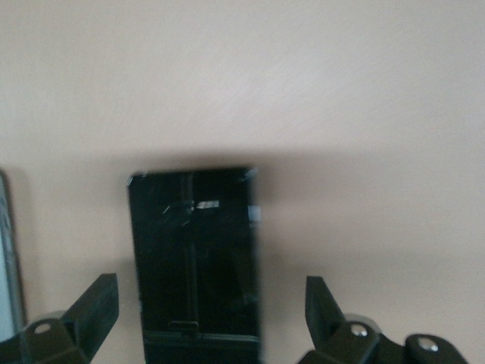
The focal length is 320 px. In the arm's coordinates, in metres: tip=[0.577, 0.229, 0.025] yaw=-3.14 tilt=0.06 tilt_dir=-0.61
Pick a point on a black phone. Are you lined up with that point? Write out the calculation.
Black phone: pixel (193, 240)
Where the gripper would land: (218, 270)
Gap right in the image: about -0.014 m
Gap up in the image: about 0.017 m
Image right, in the arm's axes = (cos(yaw), sin(yaw)) = (cos(-3.14), sin(-3.14)) = (-1.000, -0.002)
Image up, in the arm's axes = (-sin(yaw), cos(yaw)) = (0.002, -1.000)
Move = gap right * image right + gap up * image up = -0.014 * (-1.000, -0.002) + 0.017 * (0.002, -1.000) = (0.014, -0.017) m
Target = tip + move = (0.577, 0.229) + (0.014, -0.017) = (0.591, 0.212) m
Distance to move = sqrt(0.014^2 + (-0.017)^2) = 0.022 m
Lined up (within 0.02 m)? 0.022 >= 0.02, so no
